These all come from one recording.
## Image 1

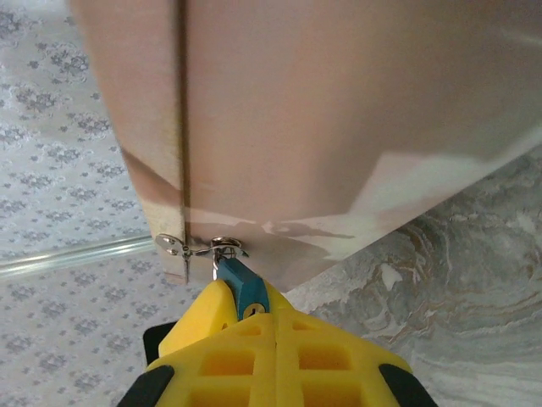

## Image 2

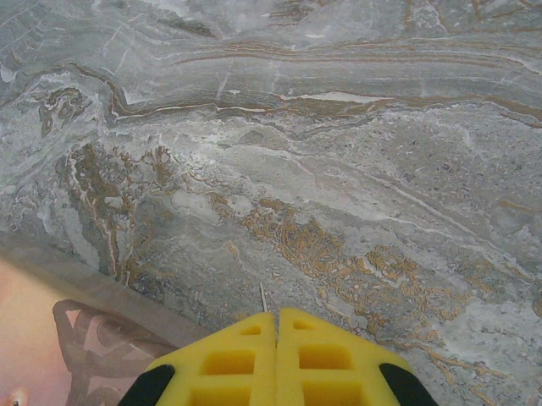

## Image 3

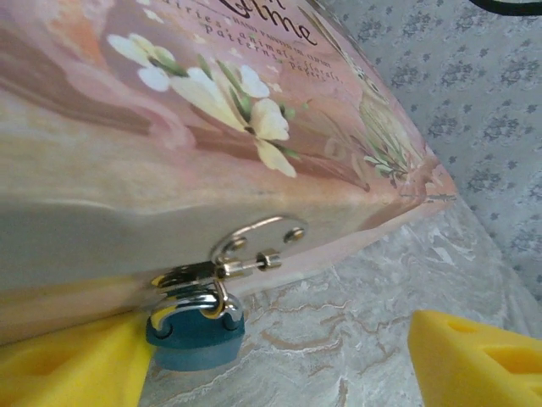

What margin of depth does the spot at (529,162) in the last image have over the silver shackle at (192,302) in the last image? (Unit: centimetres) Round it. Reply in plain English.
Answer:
From the camera, the spot at (529,162) in the last image is more distant than the silver shackle at (192,302) in the last image by 42 cm.
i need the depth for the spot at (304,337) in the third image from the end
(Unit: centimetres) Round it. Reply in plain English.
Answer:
The estimated depth of the spot at (304,337) in the third image from the end from the camera is 8 cm.
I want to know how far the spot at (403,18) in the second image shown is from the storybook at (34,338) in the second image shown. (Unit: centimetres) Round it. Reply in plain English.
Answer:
The Euclidean distance from the spot at (403,18) in the second image shown to the storybook at (34,338) in the second image shown measures 31 cm.
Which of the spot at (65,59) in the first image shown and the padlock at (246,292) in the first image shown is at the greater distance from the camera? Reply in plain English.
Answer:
Of the spot at (65,59) in the first image shown and the padlock at (246,292) in the first image shown, the one with the larger depth is the spot at (65,59) in the first image shown.
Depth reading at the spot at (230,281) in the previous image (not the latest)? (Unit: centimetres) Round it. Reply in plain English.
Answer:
The photo places the spot at (230,281) in the previous image (not the latest) at a depth of 19 cm.
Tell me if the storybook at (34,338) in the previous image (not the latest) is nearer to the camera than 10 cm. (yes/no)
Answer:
No.
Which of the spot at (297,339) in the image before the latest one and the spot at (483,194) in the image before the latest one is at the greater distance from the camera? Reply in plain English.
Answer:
Of the spot at (297,339) in the image before the latest one and the spot at (483,194) in the image before the latest one, the more remote from the camera is the spot at (483,194) in the image before the latest one.
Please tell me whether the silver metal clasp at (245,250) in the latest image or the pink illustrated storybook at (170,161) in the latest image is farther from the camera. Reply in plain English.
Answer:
Of the silver metal clasp at (245,250) in the latest image and the pink illustrated storybook at (170,161) in the latest image, the more remote from the camera is the silver metal clasp.
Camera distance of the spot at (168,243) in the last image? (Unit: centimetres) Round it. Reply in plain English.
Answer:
The spot at (168,243) in the last image is at a depth of 6 cm.
